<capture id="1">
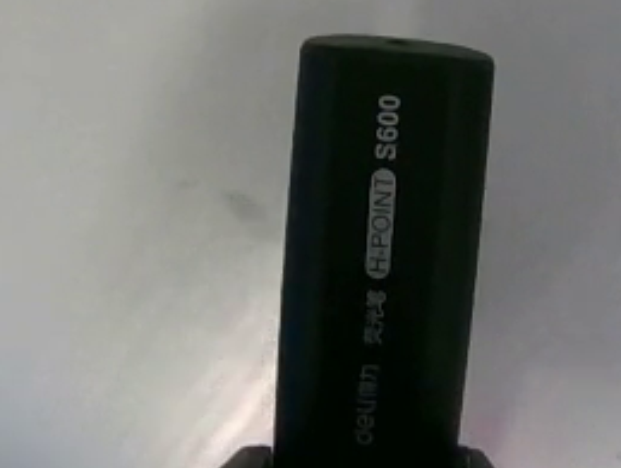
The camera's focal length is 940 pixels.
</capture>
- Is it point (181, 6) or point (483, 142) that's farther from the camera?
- Point (181, 6).
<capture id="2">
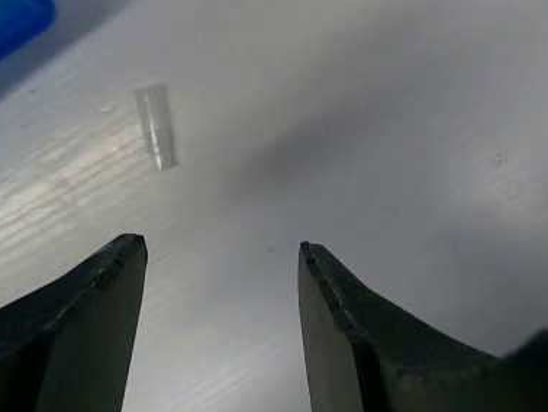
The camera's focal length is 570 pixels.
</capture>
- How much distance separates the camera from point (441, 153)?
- 232 mm.
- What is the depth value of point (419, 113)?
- 229 mm.
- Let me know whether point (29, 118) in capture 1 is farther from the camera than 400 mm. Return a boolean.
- False
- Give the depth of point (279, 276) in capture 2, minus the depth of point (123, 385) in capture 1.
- 54 mm.
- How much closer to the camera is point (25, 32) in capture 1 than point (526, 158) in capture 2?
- 71 mm.
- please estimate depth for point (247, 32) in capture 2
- 219 mm.
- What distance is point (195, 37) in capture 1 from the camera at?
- 158 mm.
